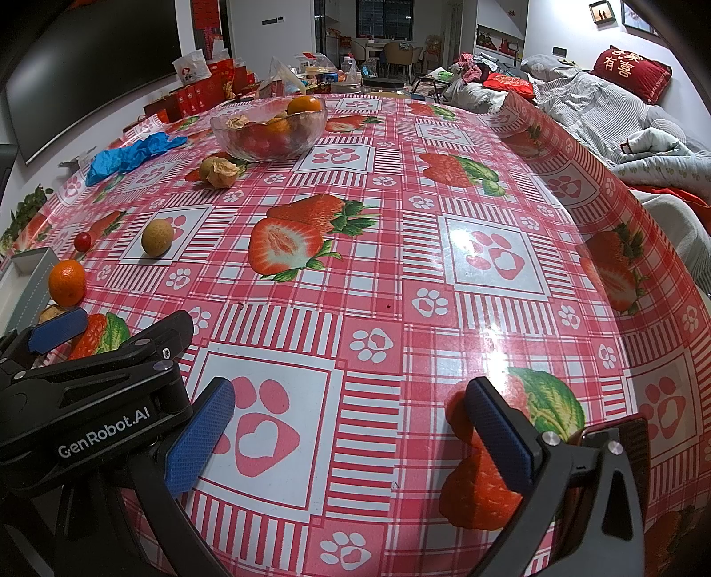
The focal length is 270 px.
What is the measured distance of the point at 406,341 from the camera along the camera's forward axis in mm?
128

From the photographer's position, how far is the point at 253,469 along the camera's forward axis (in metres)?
0.092

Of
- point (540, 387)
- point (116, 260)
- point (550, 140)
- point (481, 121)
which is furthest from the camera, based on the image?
point (481, 121)

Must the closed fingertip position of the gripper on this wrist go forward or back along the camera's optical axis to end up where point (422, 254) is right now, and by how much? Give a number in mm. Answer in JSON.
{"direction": "forward", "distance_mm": 32}

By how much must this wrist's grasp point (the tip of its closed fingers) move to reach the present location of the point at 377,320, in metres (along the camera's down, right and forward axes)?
(-0.028, 0.013, 0.006)

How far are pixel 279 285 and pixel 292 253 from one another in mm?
25

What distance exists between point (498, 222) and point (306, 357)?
6.83 inches

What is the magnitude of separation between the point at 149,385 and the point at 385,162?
256 mm

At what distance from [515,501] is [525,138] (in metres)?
0.435

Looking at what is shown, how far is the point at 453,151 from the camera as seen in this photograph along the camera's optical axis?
0.264 meters

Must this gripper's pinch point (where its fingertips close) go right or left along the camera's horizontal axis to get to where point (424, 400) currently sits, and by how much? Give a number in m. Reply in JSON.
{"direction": "right", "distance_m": 0.032}

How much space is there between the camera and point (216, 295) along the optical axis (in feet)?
0.477

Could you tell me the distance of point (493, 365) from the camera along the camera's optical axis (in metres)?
0.118

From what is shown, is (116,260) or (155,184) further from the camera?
(155,184)

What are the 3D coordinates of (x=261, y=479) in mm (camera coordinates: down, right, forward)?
(71, -35, 89)

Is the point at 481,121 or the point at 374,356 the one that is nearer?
the point at 374,356

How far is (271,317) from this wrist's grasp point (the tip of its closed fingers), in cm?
5.0

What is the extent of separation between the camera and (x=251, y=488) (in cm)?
8.7

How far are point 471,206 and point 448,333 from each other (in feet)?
0.409

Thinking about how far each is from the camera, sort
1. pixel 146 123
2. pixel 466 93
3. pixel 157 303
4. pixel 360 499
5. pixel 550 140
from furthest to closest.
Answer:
pixel 466 93 > pixel 146 123 > pixel 550 140 > pixel 157 303 > pixel 360 499

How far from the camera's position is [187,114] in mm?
1347

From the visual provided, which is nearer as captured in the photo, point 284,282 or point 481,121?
point 284,282

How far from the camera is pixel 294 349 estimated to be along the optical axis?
12.5 cm

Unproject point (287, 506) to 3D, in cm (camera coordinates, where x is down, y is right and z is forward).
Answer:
(7.9, -2.4, 8.3)

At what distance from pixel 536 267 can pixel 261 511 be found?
0.211 meters

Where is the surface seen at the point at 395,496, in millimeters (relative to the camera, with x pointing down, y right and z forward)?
(76, 18, 87)

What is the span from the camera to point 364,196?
0.199 meters
